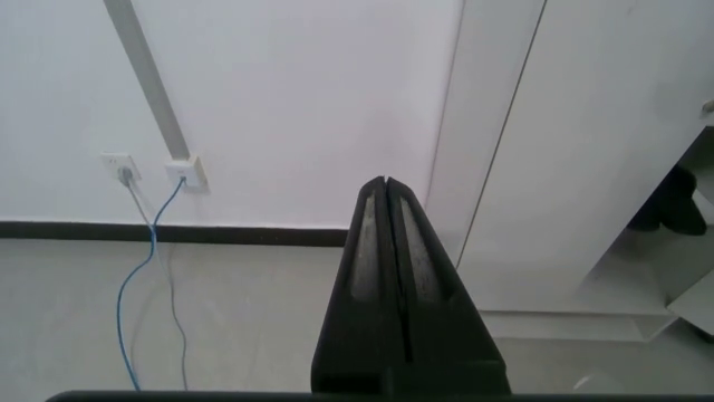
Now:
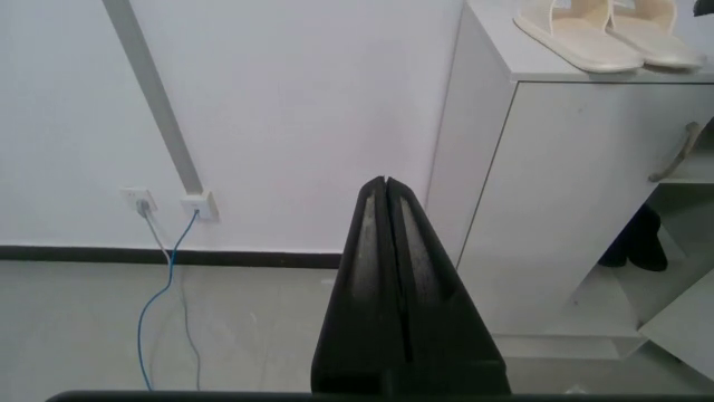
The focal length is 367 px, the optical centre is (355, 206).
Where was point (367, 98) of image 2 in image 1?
[369, 44]
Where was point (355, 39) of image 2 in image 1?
out of view
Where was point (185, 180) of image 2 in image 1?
[170, 143]
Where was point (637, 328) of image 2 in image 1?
[665, 305]
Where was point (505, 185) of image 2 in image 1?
[531, 117]
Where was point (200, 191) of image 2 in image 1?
[186, 156]
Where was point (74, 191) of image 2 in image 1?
[49, 157]
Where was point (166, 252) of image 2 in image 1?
[151, 226]
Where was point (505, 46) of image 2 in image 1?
out of view
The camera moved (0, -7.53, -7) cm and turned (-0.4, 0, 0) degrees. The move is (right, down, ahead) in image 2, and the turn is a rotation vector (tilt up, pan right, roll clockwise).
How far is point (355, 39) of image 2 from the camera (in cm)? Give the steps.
Match in image 1: out of view, so can't triangulate
Depth ≈ 60.2 cm
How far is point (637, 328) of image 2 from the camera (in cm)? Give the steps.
Match in image 1: (665, 305)
Lens distortion: small
With the camera's turn undone = (665, 305) rotated by (0.4, 0, 0) degrees = (664, 302)
Parallax in x = 664 − 637 = 27 px
Pixels from centre = 664 − 355 = 309 px
Depth = (focal length × move right − pixels from centre × move ahead) / parallax = (367 × 0 − 309 × (-7)) / 27 = (0 − (-2163)) / 27 = 2163 / 27 = 80.1 cm
